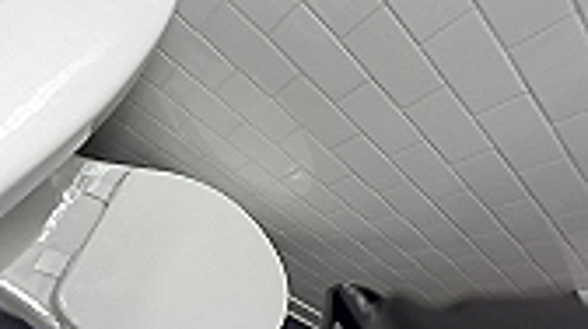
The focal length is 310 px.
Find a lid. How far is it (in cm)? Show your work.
Position in the image: (176, 267)
Opposite edges: (85, 248), (271, 248)
Size in the image = 271 - 85 = 186 px
Physical size ≈ 37.6 cm
Distance from the camera = focal length · physical size / size in the image = 310 · 37.6 / 186 = 62.7 cm
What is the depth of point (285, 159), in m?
0.644
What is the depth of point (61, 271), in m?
0.471
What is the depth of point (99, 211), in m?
0.524
